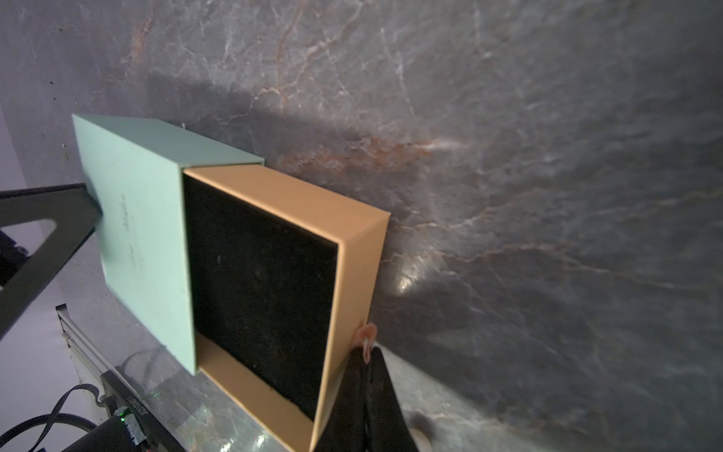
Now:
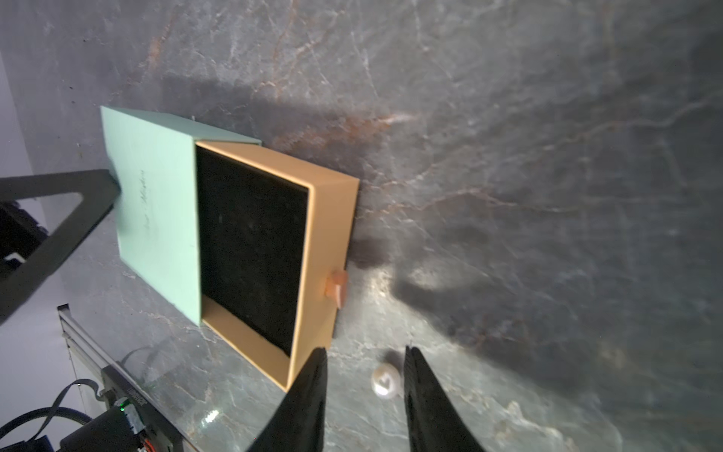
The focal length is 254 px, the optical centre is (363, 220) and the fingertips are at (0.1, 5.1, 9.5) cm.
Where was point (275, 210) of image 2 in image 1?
[291, 262]
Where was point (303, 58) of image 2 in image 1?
[315, 61]
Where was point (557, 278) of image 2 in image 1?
[660, 371]
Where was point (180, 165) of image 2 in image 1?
[165, 196]
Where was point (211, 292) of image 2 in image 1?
[209, 334]
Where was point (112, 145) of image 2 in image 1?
[88, 161]
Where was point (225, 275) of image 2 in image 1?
[226, 319]
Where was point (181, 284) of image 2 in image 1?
[172, 327]
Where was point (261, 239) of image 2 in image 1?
[271, 291]
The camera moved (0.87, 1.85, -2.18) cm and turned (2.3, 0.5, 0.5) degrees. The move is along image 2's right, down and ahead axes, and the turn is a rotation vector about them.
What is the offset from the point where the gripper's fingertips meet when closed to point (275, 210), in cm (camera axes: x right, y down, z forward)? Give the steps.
Same point in image 1: (291, 262)
Lens distortion: small
With the camera's turn undone = (291, 262) rotated by (-2.3, -0.5, -0.5) degrees = (288, 273)
Disparity in y = 273 - 210 = 63 px
Pixels from centre = 273 - 220 = 53 px
Depth = (focal length * move down - pixels from centre * move ahead) / disparity = (254 * 1.85 - 53 * (-2.18)) / 63 = (469.9 - (-115.54)) / 63 = 585.44 / 63 = 9.3 cm
Right of the camera = (x - centre x) * depth / focal length = (275 - 363) * 9.3 / 254 = -3.2 cm
Down from the camera = (y - centre y) * depth / focal length = (210 - 220) * 9.3 / 254 = -0.4 cm
Offset = (right, down, depth) - fingertips = (-3.2, -0.4, 9.3) - (0.1, 5.1, 9.5) = (-3.3, -5.5, -0.2) cm
Is that point where the fingertips would close? no
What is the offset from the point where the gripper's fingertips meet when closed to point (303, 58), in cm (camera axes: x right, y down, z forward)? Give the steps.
Same point in image 1: (315, 61)
Lens distortion: small, but non-square pixels can throw off triangulation
Depth by eye: about 11.0 cm
Right of the camera: about -2.6 cm
Down from the camera: about -6.5 cm
Offset = (right, down, depth) - fingertips = (-2.6, -6.5, 11.0) - (0.1, 5.1, 9.5) = (-2.7, -11.6, 1.5) cm
Is that point where the fingertips would close? no
